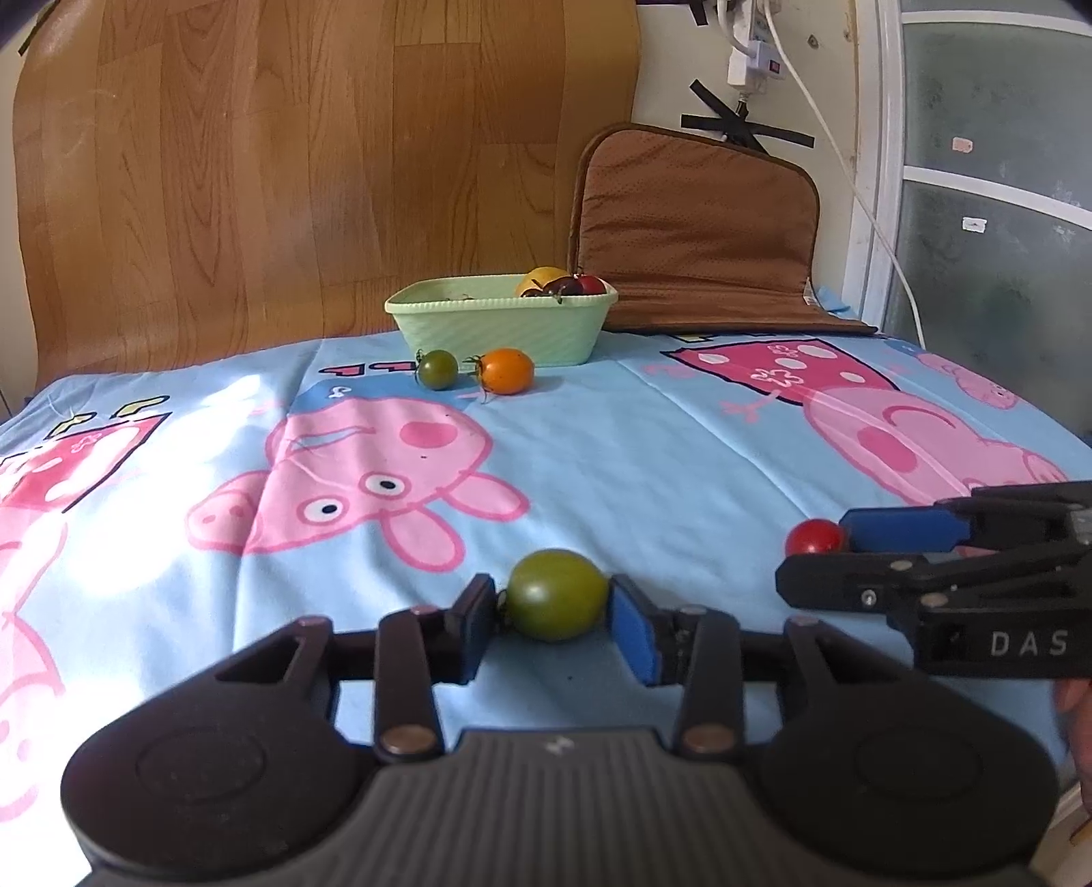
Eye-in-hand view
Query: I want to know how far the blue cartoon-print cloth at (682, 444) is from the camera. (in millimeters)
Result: 263 mm, roughly.
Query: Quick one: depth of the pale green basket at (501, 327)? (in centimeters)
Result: 34.2 cm.
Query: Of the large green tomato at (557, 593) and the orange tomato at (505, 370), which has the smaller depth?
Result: The large green tomato is closer to the camera.
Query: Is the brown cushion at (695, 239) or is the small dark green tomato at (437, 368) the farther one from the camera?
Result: The brown cushion, I'd say.
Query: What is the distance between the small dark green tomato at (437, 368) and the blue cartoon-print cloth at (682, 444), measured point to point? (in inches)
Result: Straight line: 6.4 in.
